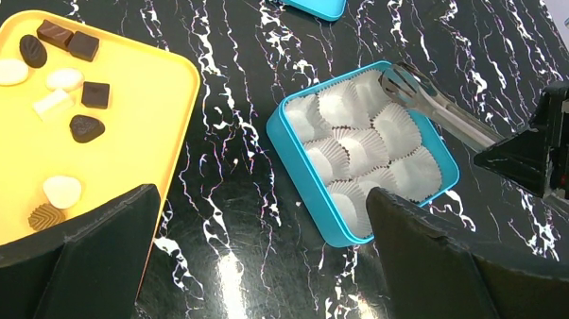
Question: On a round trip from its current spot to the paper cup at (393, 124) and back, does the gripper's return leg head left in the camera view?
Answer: yes

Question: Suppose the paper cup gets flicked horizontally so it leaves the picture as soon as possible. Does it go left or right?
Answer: right

